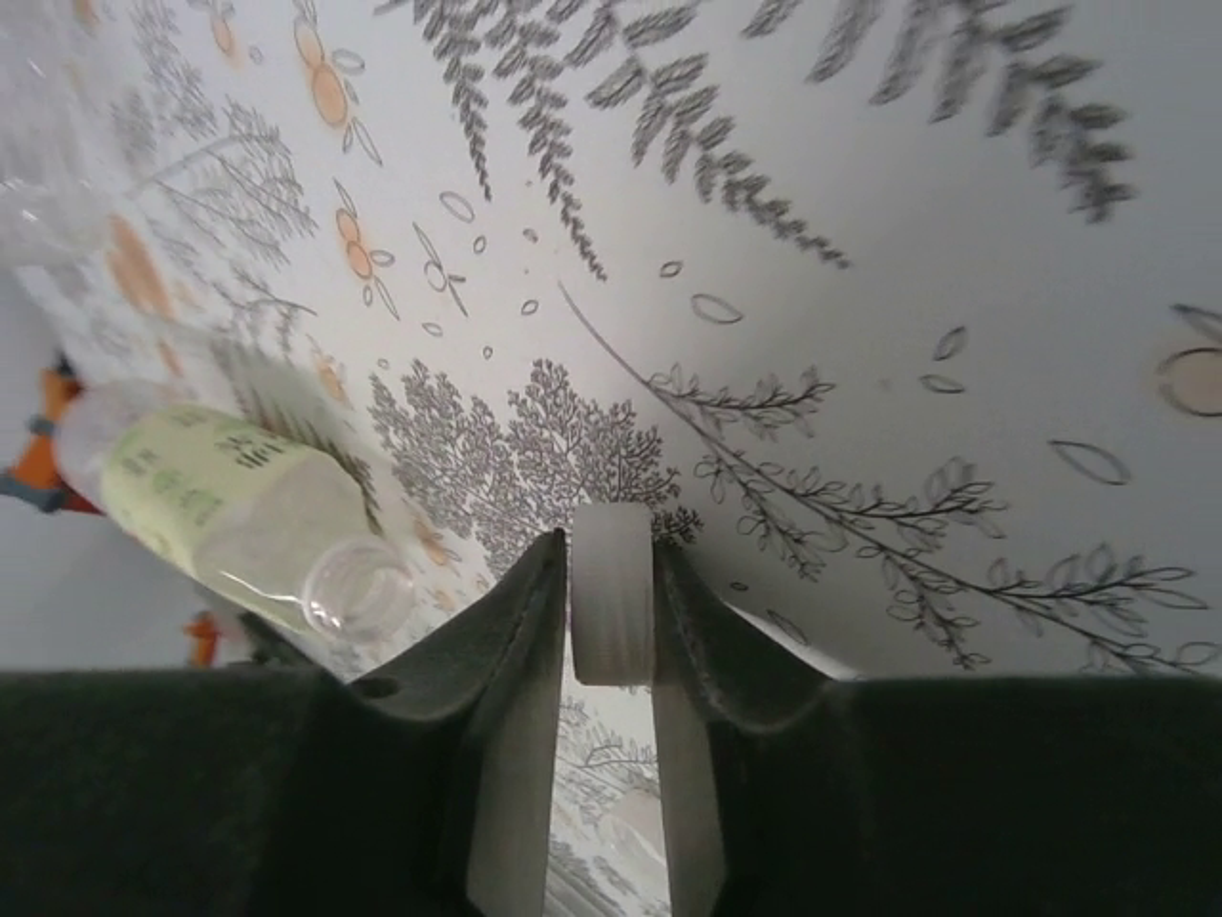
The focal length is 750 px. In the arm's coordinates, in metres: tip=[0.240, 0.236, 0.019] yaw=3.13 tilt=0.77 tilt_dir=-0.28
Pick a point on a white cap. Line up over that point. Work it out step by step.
White cap: pixel (613, 597)
Going straight down, the gripper lands at: (631, 532)
Offset right in the image ≈ 0.010 m (as if seen from straight overhead; perspective puts the point's pixel left of the landing spot)
Offset up in the image ≈ 0.003 m
Image right, in the arm's axes = (cos(yaw), sin(yaw)) = (cos(3.13), sin(3.13)) = (-1.000, 0.012)
Image up, in the arm's axes = (-sin(yaw), cos(yaw)) = (-0.012, -1.000)
Move = offset right * image right + offset up * image up = 0.010 * (-1.000, 0.012) + 0.003 * (-0.012, -1.000) = (-0.010, -0.003) m
New position = tip + move = (0.240, 0.236) + (-0.010, -0.003) = (0.230, 0.233) m
Length of the move = sqrt((-0.010)^2 + (-0.003)^2) = 0.010 m
Lined up before the move (within 0.02 m)? 0.010 < 0.02, so yes
